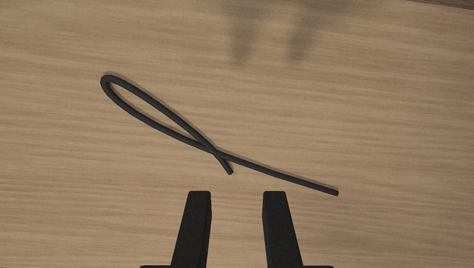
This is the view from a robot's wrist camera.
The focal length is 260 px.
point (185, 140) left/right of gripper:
left
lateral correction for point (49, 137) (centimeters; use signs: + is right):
-18
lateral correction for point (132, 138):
left
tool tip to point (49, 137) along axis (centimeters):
11
